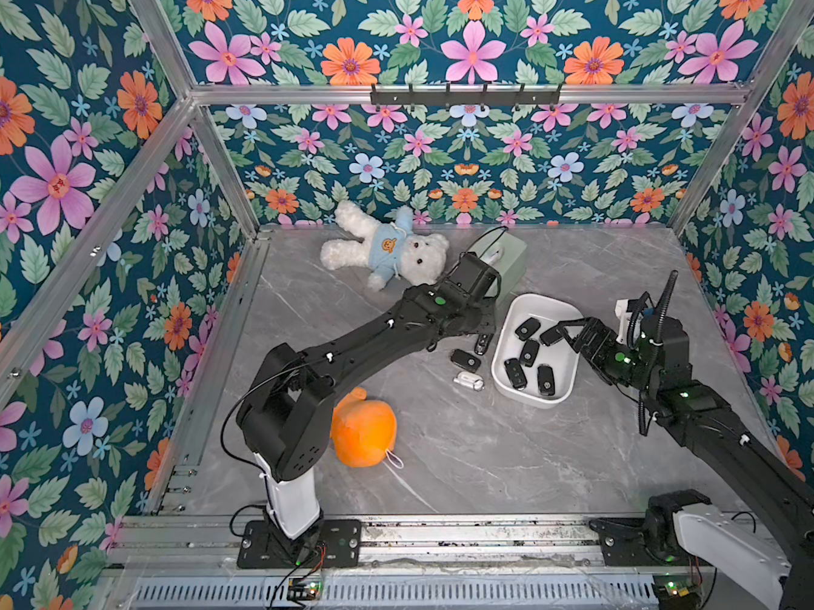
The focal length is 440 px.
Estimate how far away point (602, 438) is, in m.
0.871
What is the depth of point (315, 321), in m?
1.048
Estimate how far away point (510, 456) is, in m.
0.848
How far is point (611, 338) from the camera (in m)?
0.742
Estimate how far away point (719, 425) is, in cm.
55.8
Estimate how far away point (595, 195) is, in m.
1.193
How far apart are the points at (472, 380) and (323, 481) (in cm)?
34.2
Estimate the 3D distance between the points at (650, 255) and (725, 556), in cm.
75.7
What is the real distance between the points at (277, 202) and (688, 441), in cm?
106.7
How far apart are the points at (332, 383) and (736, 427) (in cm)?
49.7
